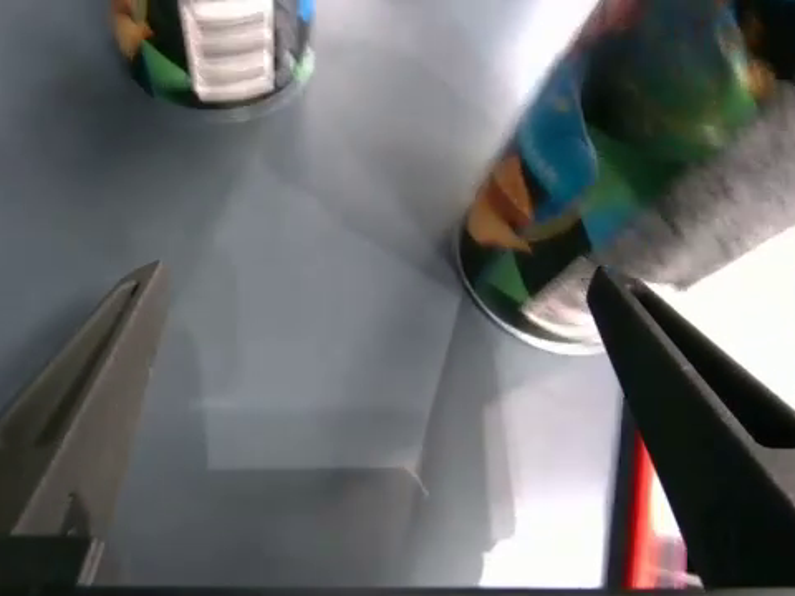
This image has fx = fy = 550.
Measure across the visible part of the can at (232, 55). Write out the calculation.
Actual size ≈ 6.1 cm
Edge pixels: (123, 55), (312, 55)
Apparent size = 312 - 123 = 189 px
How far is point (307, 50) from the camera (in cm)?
18.5
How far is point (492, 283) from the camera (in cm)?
15.6
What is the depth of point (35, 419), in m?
0.080
